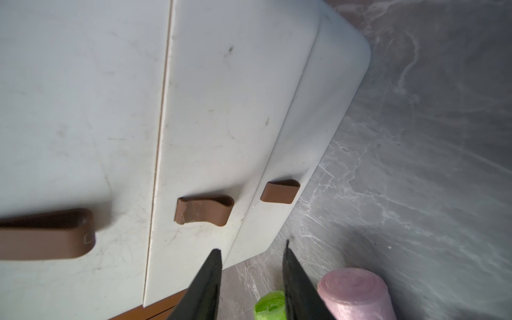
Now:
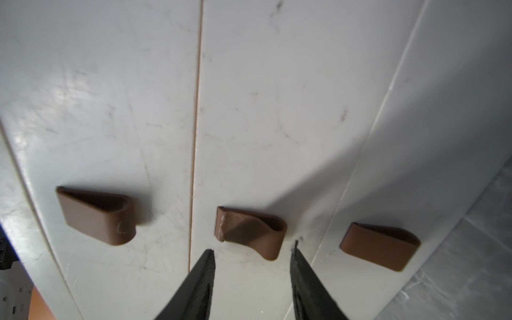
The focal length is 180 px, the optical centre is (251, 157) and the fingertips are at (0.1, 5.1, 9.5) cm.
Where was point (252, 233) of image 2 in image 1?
[207, 211]
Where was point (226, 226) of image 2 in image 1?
[187, 212]
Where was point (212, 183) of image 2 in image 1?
[174, 181]
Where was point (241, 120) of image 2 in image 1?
[200, 129]
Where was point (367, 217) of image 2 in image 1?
[275, 177]
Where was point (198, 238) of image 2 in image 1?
[159, 227]
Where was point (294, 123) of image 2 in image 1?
[237, 127]
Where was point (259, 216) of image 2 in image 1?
[213, 198]
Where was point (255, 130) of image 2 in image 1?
[210, 136]
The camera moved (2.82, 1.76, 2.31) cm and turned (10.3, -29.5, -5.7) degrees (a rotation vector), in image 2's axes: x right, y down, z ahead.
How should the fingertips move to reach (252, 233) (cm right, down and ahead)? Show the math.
In image 1: (207, 211)
Lens distortion: small
Corrected for the turn = (207, 211) rotated by (-10.3, 29.5, 5.7) degrees = (295, 249)
Parallax in x = 295 − 252 = 43 px
Pixels from centre = 295 − 251 = 44 px
Depth = (focal length × move right − pixels from centre × move ahead) / parallax = (180 × 2.82 − 44 × 2.31) / 43 = (507.6 − 101.64) / 43 = 405.96 / 43 = 9.4 cm
Right of the camera ≈ 0.1 cm
Down from the camera ≈ 3.7 cm
From the fingertips = (right, down, depth) − fingertips = (0.1, 3.7, 9.4) − (0.1, 5.1, 9.5) = (0.0, -1.4, -0.1) cm
If I closed now, would that point be between the fingertips? maybe
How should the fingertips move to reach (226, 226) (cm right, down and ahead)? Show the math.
In image 1: (187, 212)
Lens distortion: small
Corrected for the turn = (187, 212) rotated by (-10.3, 29.5, 5.7) degrees = (275, 244)
Parallax in x = 275 − 226 = 49 px
Pixels from centre = 275 − 251 = 24 px
Depth = (focal length × move right − pixels from centre × move ahead) / parallax = (180 × 2.82 − 24 × 2.31) / 49 = (507.6 − 55.44) / 49 = 452.16 / 49 = 9.2 cm
Right of the camera ≈ -1.3 cm
Down from the camera ≈ 3.3 cm
From the fingertips = (right, down, depth) − fingertips = (-1.3, 3.3, 9.2) − (0.1, 5.1, 9.5) = (-1.4, -1.8, -0.3) cm
If I closed now, would that point be between the fingertips? maybe
